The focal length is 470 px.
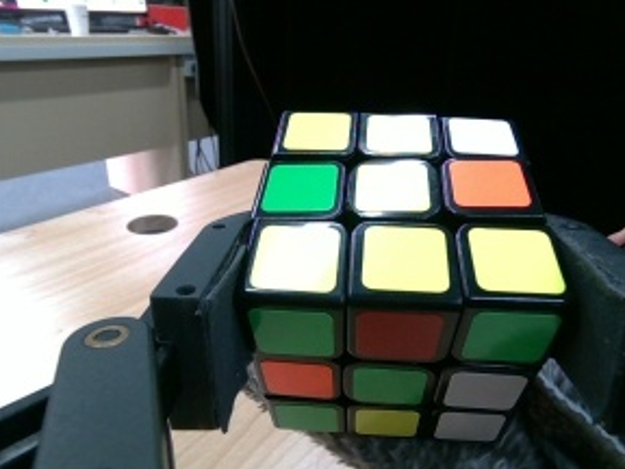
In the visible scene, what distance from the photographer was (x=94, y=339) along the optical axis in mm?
71

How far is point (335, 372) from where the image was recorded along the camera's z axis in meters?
0.098

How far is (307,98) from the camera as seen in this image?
1.424m

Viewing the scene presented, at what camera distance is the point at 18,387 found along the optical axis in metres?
0.285

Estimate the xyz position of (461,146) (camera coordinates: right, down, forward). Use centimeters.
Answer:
(3.7, -2.2, 11.4)

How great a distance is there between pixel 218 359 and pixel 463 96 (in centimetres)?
113.3

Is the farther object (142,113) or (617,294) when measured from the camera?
(142,113)

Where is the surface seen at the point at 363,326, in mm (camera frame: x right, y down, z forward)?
(9, 17, 86)

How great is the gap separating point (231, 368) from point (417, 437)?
65mm

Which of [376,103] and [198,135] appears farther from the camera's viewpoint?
[198,135]

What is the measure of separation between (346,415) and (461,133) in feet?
0.255

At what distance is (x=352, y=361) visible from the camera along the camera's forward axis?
0.095 meters

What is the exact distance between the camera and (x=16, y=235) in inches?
17.94

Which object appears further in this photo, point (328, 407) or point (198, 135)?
point (198, 135)

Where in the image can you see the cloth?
(450, 459)

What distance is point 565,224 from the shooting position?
0.092 metres

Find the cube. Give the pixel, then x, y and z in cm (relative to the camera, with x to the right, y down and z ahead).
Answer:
[402,268], at (1.7, 0.6, 8.5)

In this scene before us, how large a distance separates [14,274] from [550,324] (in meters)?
0.425

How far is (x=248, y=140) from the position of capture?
1571 mm
